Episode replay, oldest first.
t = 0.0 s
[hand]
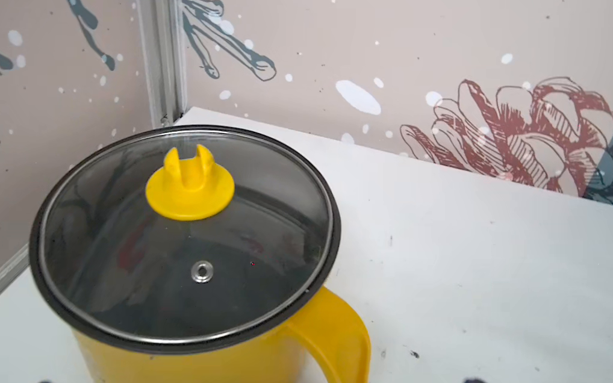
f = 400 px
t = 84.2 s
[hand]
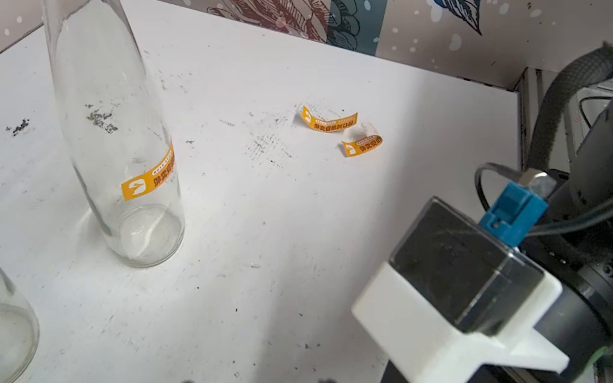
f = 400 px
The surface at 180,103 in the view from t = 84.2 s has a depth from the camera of 51 cm.
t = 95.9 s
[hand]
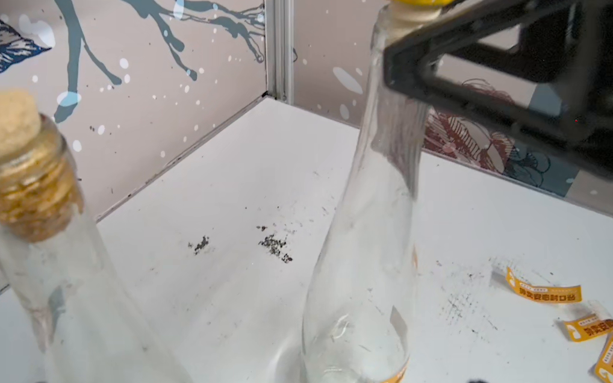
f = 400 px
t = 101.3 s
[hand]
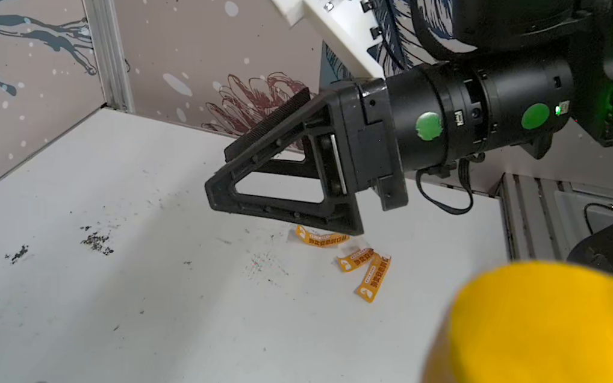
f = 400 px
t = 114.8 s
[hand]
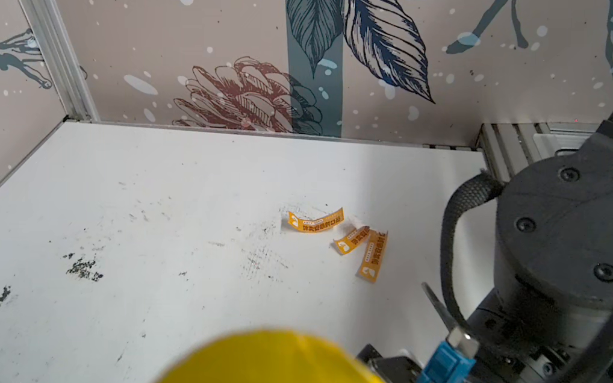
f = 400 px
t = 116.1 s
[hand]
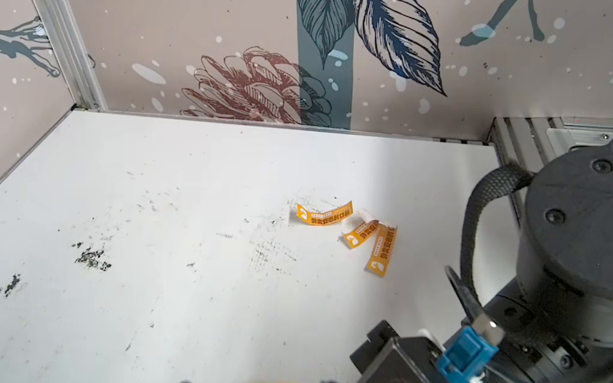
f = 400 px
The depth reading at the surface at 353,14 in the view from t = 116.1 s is 57 cm.
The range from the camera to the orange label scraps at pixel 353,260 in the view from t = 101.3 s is 51 cm.
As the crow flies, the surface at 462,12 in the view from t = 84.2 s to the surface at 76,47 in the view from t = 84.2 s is 55 cm.
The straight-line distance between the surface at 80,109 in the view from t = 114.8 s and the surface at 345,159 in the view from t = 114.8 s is 53 cm.
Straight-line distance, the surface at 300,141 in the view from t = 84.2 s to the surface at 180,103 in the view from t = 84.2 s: 17 cm.
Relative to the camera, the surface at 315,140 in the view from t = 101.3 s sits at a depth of 20 cm.
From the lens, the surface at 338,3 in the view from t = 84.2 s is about 65 cm away.
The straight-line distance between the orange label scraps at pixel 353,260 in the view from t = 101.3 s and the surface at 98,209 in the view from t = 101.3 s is 35 cm.
